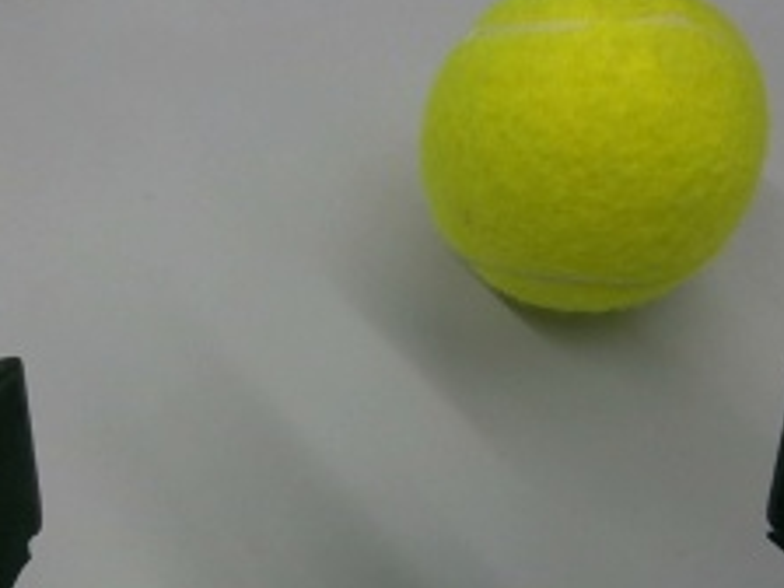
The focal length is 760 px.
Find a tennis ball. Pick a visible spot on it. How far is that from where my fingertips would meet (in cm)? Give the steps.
Where the fingertips would meet: pixel (398, 383), depth ≈ 11.2 cm
Tennis ball: pixel (593, 124), depth ≈ 12.5 cm
Forward = object depth - fingertip depth = 12.5 - 11.2 = 1.3 cm
Right of the fingertips ≈ 3.3 cm
Down from the fingertips ≈ -4.2 cm
Total distance = √(forward² + right² + down²) = √(1.3² + 3.3² + (-4.2)²) = 5.5 cm
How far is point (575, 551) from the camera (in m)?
0.15
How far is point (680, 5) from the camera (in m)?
0.13
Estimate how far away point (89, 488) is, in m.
0.16
